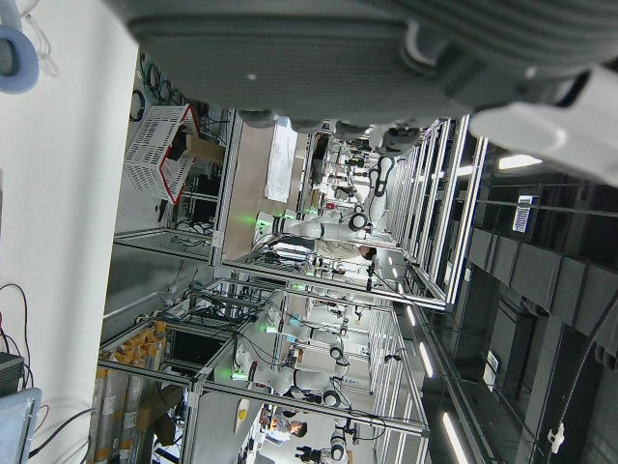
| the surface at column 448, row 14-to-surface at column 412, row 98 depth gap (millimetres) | 28 |
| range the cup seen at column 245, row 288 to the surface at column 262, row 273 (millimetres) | not found |
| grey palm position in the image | column 338, row 49 |
